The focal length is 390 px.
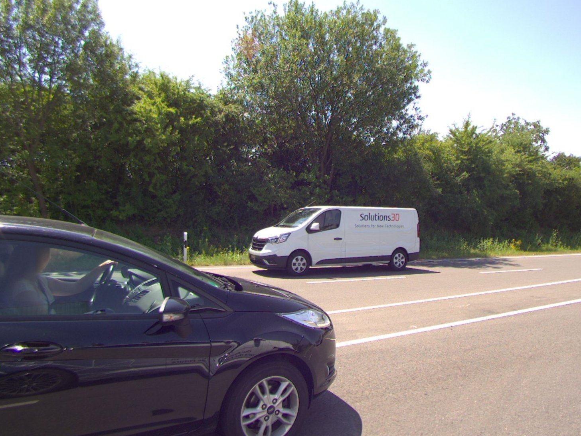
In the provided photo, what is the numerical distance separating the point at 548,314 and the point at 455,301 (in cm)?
148

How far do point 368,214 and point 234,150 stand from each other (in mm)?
10953

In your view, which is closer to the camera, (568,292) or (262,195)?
(568,292)

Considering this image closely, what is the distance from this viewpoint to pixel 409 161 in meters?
21.5

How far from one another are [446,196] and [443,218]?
1828 mm

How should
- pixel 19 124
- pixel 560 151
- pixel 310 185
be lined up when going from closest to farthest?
pixel 19 124 → pixel 310 185 → pixel 560 151

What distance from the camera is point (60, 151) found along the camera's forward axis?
1582 cm

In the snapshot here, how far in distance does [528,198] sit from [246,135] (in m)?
21.6

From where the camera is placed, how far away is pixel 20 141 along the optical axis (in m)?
16.3

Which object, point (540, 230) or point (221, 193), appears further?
point (540, 230)

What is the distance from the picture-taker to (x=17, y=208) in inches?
617

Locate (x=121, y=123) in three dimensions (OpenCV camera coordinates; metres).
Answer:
(-6.61, -3.55, 15.64)

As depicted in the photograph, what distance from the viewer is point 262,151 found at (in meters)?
22.2

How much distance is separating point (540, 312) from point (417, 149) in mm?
18664

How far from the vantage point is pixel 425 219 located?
12826mm

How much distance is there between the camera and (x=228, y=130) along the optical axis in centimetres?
1968

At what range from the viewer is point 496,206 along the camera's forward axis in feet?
86.9

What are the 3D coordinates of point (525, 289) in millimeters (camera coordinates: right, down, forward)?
(5178, 1517, 8478)

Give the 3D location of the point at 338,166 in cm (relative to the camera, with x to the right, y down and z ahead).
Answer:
(262, -267, 2113)

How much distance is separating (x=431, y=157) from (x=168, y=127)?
16.2 m

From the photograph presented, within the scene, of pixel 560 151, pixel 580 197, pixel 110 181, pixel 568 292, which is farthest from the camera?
pixel 560 151

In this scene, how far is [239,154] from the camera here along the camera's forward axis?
21.8 meters

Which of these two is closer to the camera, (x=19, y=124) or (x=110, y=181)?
(x=19, y=124)
